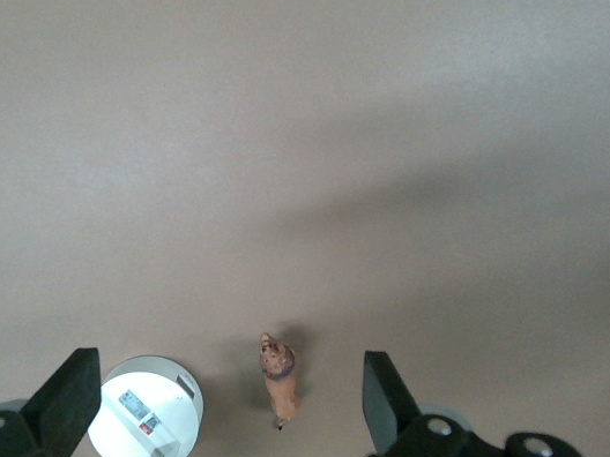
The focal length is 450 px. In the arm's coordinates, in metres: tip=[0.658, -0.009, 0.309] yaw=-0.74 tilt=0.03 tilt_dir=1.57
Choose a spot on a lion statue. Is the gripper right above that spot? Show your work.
Lion statue: at (280, 380)
Spot straight below the gripper: (258, 247)
Error right in the picture ~ 0.020 m
Error up in the picture ~ -0.120 m
Picture right, in the arm's axes = (cos(yaw), sin(yaw)) = (cos(-0.74), sin(-0.74)) = (0.738, -0.674)
Picture up, in the arm's axes = (-sin(yaw), cos(yaw)) = (0.674, 0.738)
Move = error right * picture right + error up * picture up = 0.020 * (0.738, -0.674) + (-0.120) * (0.674, 0.738) = (-0.066, -0.102) m
Goal = tip + move = (0.658, -0.009) + (-0.066, -0.102) = (0.592, -0.111) m
Distance to move = sqrt((-0.066)**2 + (-0.102)**2) = 0.121 m
Lined up (within 0.02 m)? 0.121 >= 0.02, so no
